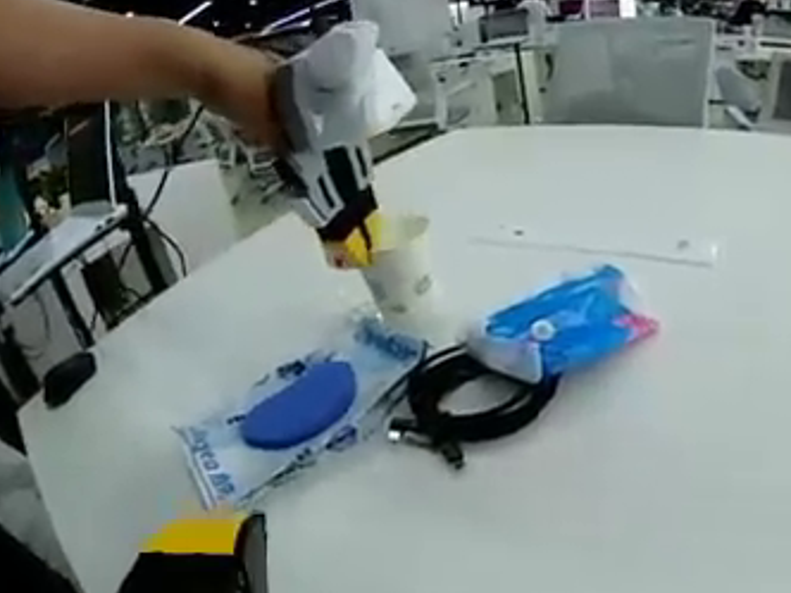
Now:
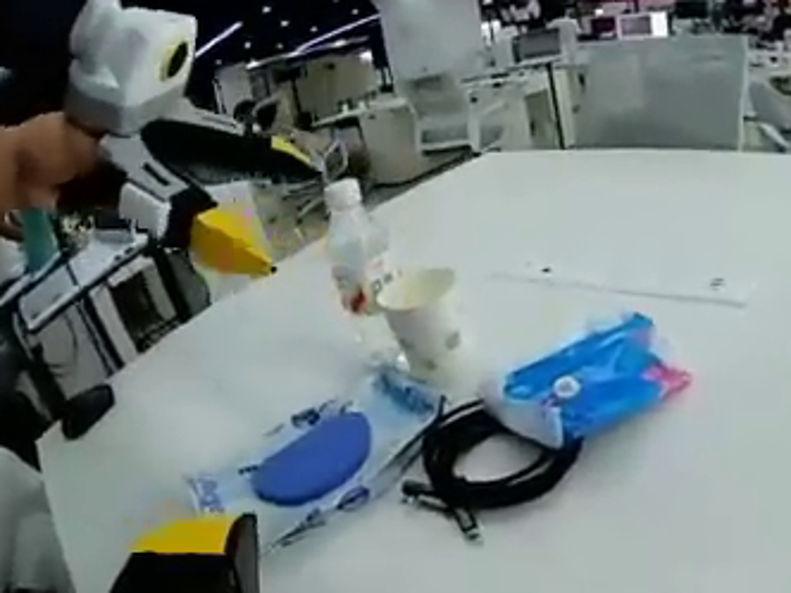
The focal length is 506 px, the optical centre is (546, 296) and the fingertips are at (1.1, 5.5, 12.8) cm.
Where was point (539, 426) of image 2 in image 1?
[519, 363]
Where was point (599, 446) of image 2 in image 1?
[575, 382]
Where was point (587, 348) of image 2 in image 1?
[562, 294]
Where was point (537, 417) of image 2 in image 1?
[517, 355]
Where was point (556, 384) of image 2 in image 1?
[533, 327]
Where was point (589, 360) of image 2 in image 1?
[564, 305]
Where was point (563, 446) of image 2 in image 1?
[542, 381]
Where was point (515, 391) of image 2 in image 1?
[497, 331]
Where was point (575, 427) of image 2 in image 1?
[553, 363]
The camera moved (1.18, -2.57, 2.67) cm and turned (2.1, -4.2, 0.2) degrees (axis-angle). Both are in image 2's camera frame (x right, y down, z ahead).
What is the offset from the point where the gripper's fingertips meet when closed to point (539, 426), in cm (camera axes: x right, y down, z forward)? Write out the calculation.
In image 1: (519, 363)
Lens distortion: too large to triangulate
Depth ≈ 31.4 cm
Right of the camera ≈ -0.4 cm
Down from the camera ≈ 8.3 cm
Offset = (right, down, depth) - fingertips = (-0.4, 8.3, 31.4) - (1.1, 5.5, 12.8) = (-1.5, 2.8, 18.6) cm
Between the fingers? no
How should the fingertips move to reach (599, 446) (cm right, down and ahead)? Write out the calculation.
In image 1: (575, 382)
Lens distortion: too large to triangulate
Depth ≈ 34.6 cm
Right of the camera ≈ 3.7 cm
Down from the camera ≈ 10.6 cm
Offset = (right, down, depth) - fingertips = (3.7, 10.6, 34.6) - (1.1, 5.5, 12.8) = (2.6, 5.1, 21.8) cm
Between the fingers? no
